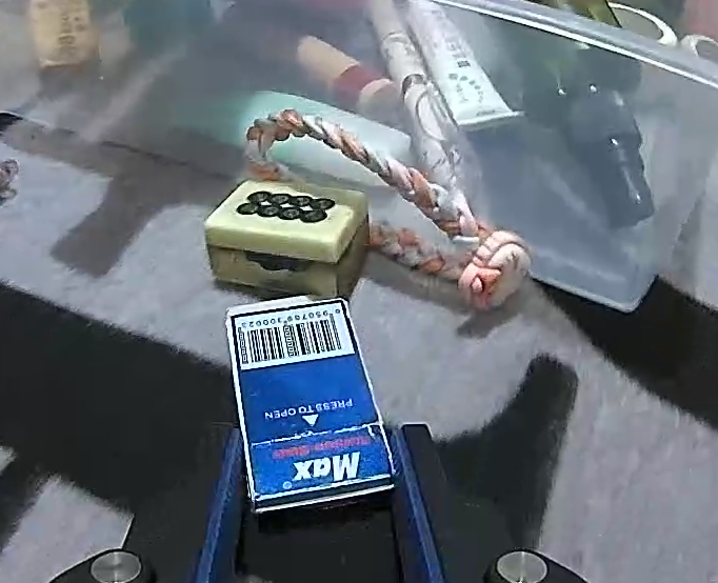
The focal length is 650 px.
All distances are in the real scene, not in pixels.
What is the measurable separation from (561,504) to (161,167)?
0.147 metres

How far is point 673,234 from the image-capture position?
0.442 feet

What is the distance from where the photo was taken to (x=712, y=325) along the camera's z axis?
0.512ft

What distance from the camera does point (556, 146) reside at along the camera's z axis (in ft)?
0.432

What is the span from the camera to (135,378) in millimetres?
142

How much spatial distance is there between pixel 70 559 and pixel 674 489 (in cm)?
12.9

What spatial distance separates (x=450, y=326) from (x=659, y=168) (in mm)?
61

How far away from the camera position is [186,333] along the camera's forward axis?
0.151m

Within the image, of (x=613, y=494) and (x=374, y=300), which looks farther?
(x=374, y=300)

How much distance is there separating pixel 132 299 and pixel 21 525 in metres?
0.064

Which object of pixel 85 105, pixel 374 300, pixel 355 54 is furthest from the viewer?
pixel 85 105

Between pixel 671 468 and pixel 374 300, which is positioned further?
pixel 374 300

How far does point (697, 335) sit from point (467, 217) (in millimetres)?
71

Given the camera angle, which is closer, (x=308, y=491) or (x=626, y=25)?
(x=308, y=491)

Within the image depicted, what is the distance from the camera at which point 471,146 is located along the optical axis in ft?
0.463

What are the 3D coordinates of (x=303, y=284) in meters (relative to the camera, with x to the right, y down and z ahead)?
(-0.013, -0.002, 0.151)

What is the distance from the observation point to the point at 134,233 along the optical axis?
0.568 ft

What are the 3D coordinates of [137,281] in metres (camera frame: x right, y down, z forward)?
(-0.057, -0.003, 0.162)

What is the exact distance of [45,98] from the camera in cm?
19.5

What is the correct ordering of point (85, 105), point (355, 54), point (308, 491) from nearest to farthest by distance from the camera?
point (308, 491)
point (355, 54)
point (85, 105)

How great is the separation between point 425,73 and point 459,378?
0.220 ft

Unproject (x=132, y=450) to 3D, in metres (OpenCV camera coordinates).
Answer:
(-0.048, 0.034, 0.130)

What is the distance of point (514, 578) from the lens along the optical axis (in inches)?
2.94
